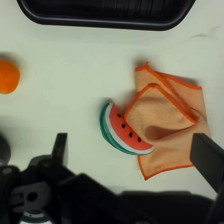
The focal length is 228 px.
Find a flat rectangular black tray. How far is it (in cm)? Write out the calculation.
Position in the image: (101, 10)
Opposite edges: (25, 15), (186, 15)
Size in the image = 186 - 25 = 161 px
Actual size: about 22.6 cm
Depth = focal length * actual size / size in the image = 228 * 22.6 / 161 = 32.0 cm
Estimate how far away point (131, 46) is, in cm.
37.4
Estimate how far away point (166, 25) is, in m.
0.329
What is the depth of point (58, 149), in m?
0.131
